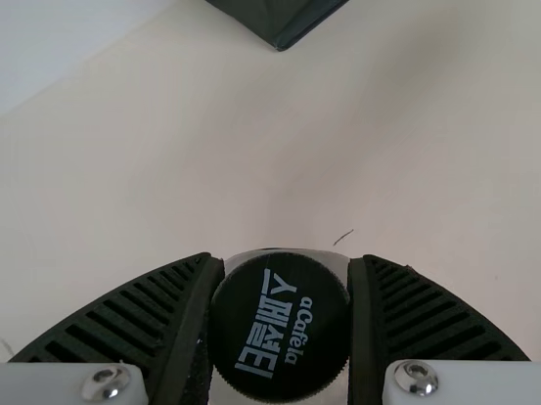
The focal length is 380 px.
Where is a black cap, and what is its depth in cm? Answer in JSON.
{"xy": [279, 313], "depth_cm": 9.8}
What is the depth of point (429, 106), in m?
0.387
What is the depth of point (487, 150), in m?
0.371
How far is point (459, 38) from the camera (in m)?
0.423
